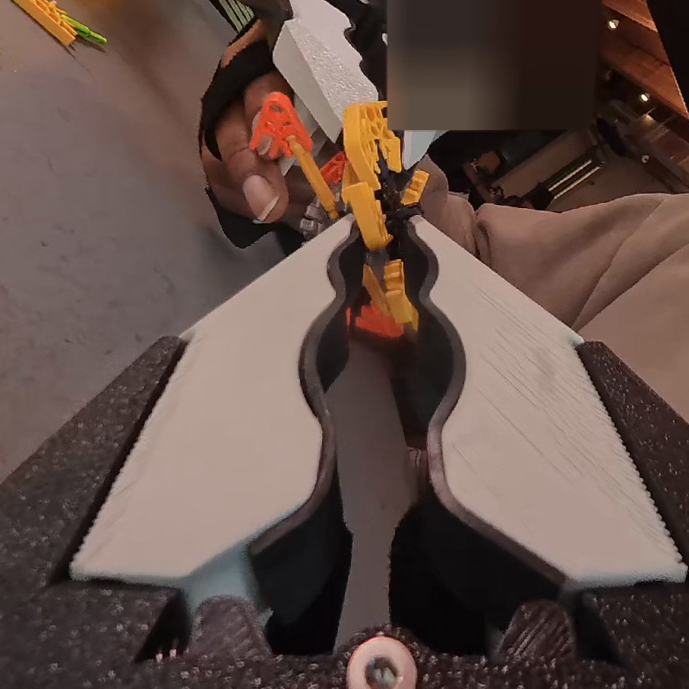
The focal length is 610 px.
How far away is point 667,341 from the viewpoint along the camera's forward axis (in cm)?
33.6

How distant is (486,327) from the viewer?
9.8 cm

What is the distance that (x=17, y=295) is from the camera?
7.71 inches

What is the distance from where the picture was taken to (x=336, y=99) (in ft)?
0.565

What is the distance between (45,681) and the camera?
0.200 ft

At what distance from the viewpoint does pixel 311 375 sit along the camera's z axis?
9.1 cm

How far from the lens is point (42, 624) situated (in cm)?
6.5

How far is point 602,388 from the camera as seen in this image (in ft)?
0.282

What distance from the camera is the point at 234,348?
9.7 centimetres
